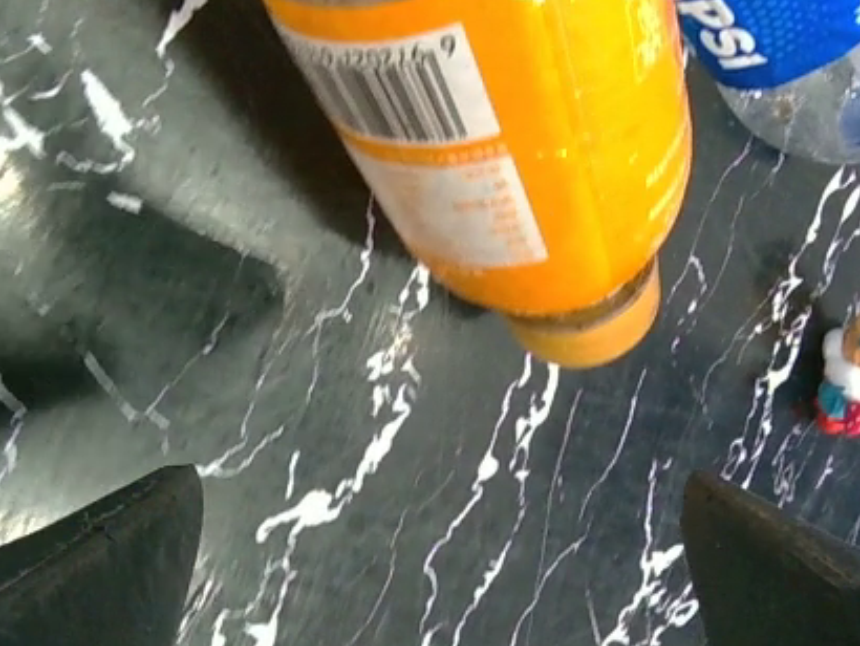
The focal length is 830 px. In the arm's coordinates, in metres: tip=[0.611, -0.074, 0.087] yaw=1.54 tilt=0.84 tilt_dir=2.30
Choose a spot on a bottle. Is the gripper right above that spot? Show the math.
Bottle: at (477, 28)
Spot straight below the gripper: (288, 405)
Gap right in the image ≈ -0.005 m, after correcting for the viewing angle (in raw pixels, the point is right of the landing spot)
Gap up in the image ≈ 0.076 m
Image right, in the arm's axes = (cos(yaw), sin(yaw)) = (cos(1.54), sin(1.54)) = (0.031, 1.000)
Image up, in the arm's axes = (-sin(yaw), cos(yaw)) = (-1.000, 0.031)
Move = gap right · image right + gap up · image up = -0.005 · (0.031, 1.000) + 0.076 · (-1.000, 0.031) = (-0.076, -0.003) m
New position = tip + move = (0.611, -0.074) + (-0.076, -0.003) = (0.535, -0.077) m
Length of the move = √((-0.076)² + (-0.003)²) = 0.076 m
Lined up (within 0.02 m)? 0.076 ≥ 0.02, so no
